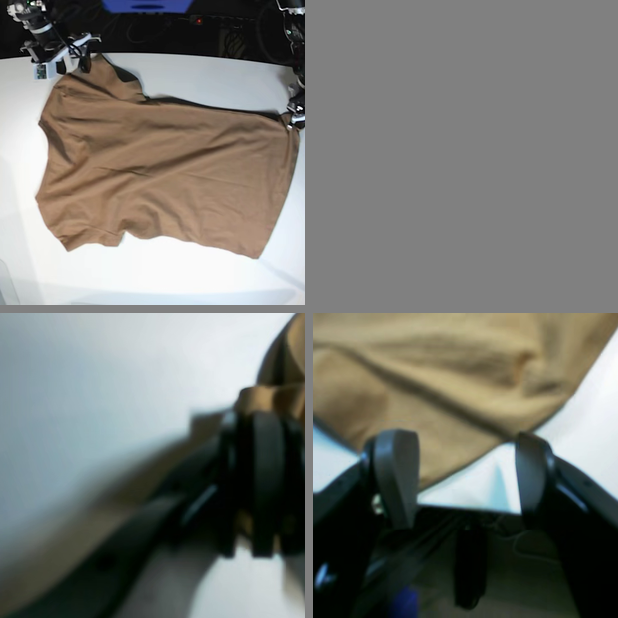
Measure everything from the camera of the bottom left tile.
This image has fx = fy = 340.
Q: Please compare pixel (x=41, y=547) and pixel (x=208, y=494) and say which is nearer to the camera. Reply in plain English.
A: Pixel (x=208, y=494) is closer.
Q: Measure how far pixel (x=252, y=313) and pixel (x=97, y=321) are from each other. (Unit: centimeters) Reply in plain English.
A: It comes to 5.8 centimetres.
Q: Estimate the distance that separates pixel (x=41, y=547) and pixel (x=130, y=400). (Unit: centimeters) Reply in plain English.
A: About 5.2 centimetres, straight-line.
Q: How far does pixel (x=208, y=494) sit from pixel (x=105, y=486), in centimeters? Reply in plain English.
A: My estimate is 4.3 centimetres.
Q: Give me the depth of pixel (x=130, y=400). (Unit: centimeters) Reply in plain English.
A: Roughly 12.0 centimetres from the viewpoint.
